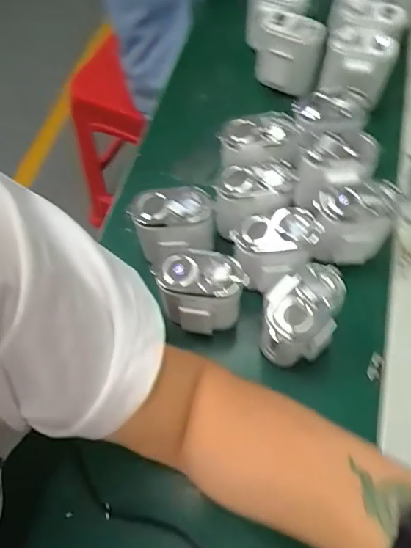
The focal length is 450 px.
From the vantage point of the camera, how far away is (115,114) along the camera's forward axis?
3.023ft

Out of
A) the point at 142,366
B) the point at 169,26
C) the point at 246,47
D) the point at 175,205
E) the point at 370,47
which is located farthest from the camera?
the point at 169,26

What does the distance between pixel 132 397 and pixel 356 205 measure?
0.794ft

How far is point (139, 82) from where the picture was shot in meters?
0.819

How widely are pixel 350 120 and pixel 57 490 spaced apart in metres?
0.414

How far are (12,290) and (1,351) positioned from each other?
0.094 feet

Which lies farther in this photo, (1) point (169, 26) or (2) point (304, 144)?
(1) point (169, 26)

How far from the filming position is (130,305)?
26.9cm

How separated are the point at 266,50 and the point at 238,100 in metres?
0.073

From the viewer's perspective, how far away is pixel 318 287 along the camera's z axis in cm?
35.2

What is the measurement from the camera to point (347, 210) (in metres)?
0.375

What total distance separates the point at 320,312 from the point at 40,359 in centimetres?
21.9

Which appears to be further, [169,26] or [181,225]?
[169,26]

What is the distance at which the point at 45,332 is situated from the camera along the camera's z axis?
0.214 m

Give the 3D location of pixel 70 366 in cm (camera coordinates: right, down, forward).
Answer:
(-6.7, 4.5, 22.2)

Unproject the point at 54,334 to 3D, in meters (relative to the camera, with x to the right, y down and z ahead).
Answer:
(-0.072, 0.029, 0.216)

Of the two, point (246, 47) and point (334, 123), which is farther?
point (246, 47)

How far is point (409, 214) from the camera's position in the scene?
460 millimetres

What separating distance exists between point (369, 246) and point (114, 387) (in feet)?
0.887

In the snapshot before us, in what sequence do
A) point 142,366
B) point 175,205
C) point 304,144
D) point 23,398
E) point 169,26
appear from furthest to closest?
point 169,26, point 304,144, point 175,205, point 142,366, point 23,398

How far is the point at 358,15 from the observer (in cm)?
48.8

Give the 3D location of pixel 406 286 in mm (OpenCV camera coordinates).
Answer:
(197, 12, 437)

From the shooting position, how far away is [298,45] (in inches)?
19.57
